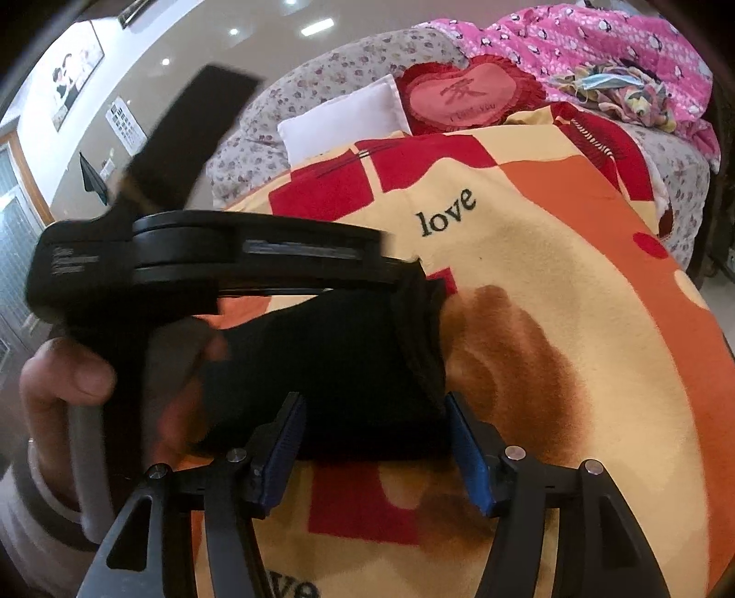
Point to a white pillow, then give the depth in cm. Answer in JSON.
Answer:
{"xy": [345, 120], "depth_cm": 66.1}

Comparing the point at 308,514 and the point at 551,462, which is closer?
the point at 551,462

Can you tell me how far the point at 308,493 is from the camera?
0.123m

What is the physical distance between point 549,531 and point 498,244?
160 mm

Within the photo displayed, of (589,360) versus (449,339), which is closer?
(589,360)

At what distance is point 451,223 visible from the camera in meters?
0.198

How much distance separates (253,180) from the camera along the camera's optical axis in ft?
2.842

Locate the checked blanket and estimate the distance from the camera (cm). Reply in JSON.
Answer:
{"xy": [574, 285], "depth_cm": 11.7}

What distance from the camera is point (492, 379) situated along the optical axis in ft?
0.414

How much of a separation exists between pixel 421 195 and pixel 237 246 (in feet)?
0.651

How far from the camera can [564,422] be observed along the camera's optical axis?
9.6cm

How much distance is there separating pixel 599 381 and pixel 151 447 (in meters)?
0.190

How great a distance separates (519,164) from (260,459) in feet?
0.918

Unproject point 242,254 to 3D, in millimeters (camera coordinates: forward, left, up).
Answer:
(70, 34, 19)

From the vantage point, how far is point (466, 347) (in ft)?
0.473

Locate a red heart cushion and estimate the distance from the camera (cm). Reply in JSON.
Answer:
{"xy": [464, 97], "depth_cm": 55.0}

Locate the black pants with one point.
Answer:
(340,368)

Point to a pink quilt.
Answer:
(597, 46)

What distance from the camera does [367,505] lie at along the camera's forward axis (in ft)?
0.356

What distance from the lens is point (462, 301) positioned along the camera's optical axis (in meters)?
0.165

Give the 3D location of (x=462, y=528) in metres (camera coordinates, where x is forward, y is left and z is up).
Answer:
(0.086, -0.036, -0.079)
